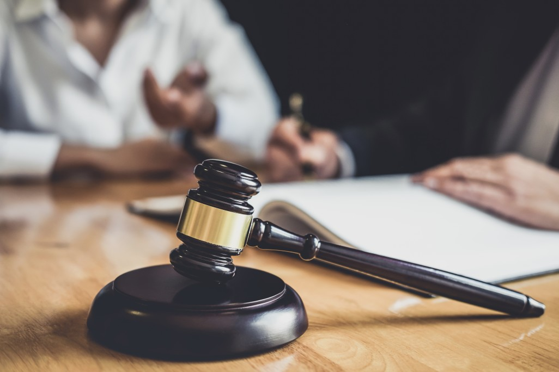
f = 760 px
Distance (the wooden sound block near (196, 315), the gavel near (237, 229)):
4.7 centimetres
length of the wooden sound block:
10.6 centimetres
